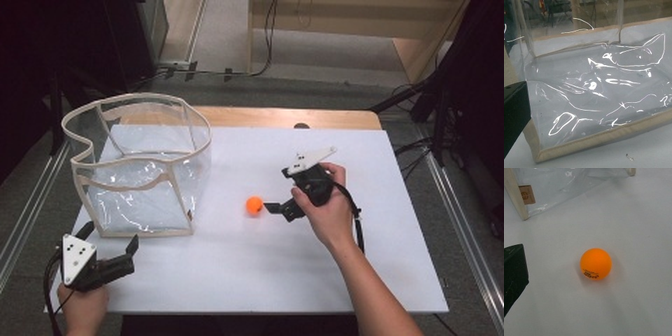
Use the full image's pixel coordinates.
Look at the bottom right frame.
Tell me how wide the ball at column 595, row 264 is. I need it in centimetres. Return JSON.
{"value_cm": 3.8}
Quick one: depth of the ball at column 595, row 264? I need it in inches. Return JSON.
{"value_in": 6.9}
